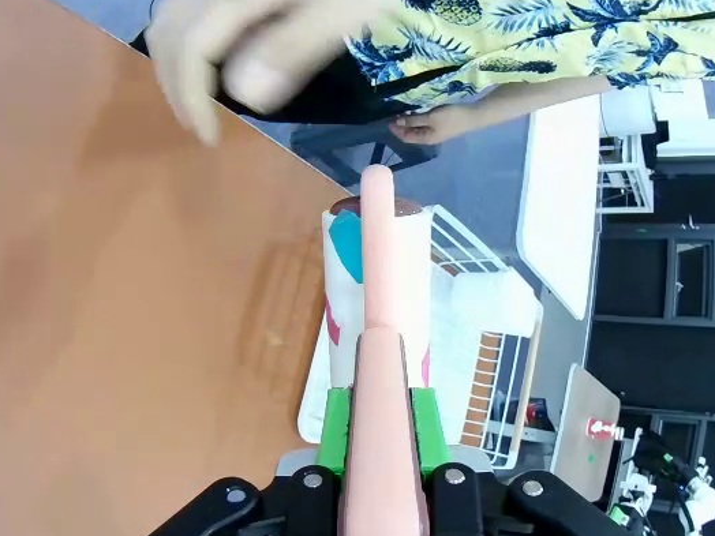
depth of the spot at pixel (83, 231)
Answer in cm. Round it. Roughly 40 centimeters.
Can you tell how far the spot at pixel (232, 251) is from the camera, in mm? 528 millimeters or so.
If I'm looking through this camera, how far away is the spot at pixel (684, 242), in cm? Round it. The depth is 413 centimeters.
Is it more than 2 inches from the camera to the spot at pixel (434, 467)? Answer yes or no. yes
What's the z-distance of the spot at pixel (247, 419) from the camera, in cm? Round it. Roughly 54 centimeters.
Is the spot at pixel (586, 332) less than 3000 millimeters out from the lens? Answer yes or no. no
